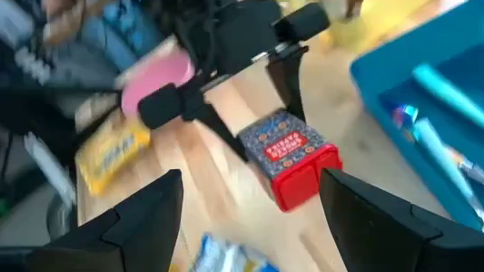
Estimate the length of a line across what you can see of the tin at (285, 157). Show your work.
Real size ≈ 6.1 cm
Opposite edges: (262, 173), (320, 136)
Size in pixels = √((320 − 262)² + (173 − 136)²) = 69 px
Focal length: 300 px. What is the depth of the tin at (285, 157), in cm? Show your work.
Distance = focal length × real size / size in pixels = 300 × 6.1 / 69 = 26.5 cm
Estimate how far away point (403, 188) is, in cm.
31.2
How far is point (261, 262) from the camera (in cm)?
30.8
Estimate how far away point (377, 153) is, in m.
0.347
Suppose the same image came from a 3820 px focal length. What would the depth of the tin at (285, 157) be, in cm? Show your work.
Distance = focal length × real size / size in pixels = 3820 × 6.1 / 69 = 337.7 cm
